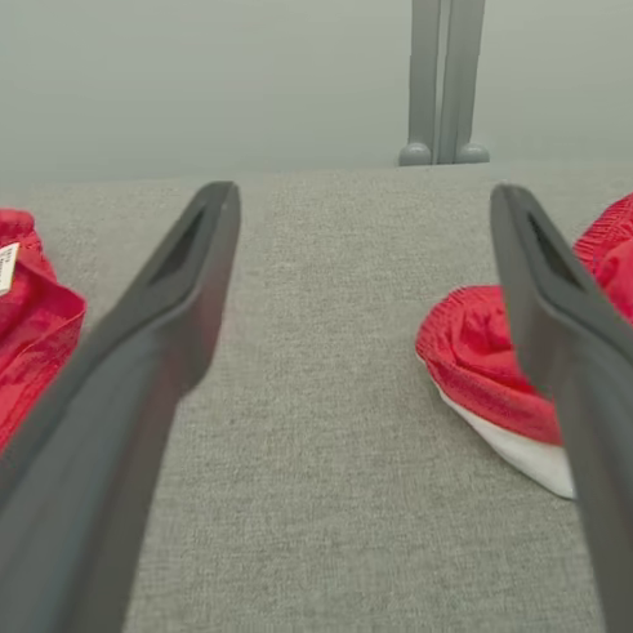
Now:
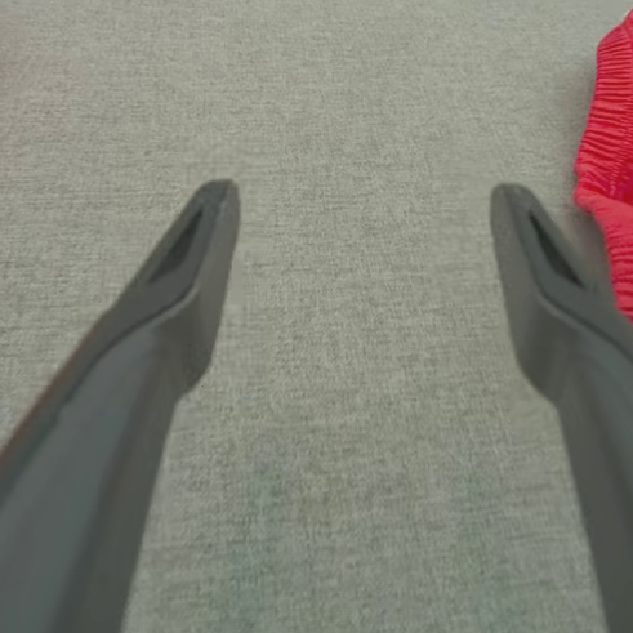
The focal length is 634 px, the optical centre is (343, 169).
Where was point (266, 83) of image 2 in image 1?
[335, 332]
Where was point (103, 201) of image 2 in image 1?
[197, 474]
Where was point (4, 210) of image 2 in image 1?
hidden
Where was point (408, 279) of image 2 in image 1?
[480, 551]
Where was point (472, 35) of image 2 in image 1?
hidden
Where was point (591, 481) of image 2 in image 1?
on the gripper
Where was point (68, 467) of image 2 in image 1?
on the gripper
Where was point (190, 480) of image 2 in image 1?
out of view
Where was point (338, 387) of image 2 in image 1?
out of view
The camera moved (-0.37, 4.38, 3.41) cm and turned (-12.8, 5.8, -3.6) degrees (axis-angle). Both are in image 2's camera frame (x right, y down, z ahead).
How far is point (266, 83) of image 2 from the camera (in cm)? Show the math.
In image 1: (335, 332)
Lens distortion: small
Without the rotation = (335, 332) rotated by (12.8, -5.8, 3.6) degrees = (266, 185)
Parallax in y = 185 − 83 = 102 px
Pixels from centre = 185 − 169 = 16 px
Depth = (focal length × move down − pixels from centre × move ahead) ÷ parallax = (634 × 4.38 − 16 × 3.41) ÷ 102 = (2776.92 − 54.56) ÷ 102 = 2722.36 ÷ 102 = 26.7 cm
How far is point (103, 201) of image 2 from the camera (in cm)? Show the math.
In image 1: (197, 474)
Lens distortion: small
Without the rotation = (197, 474) rotated by (12.8, -5.8, 3.6) degrees = (127, 309)
Parallax in y = 309 − 201 = 108 px
Pixels from centre = 309 − 169 = 140 px
Depth = (focal length × move down − pixels from centre × move ahead) ÷ parallax = (634 × 4.38 − 140 × 3.41) ÷ 108 = (2776.92 − 477.4) ÷ 108 = 2299.52 ÷ 108 = 21.3 cm
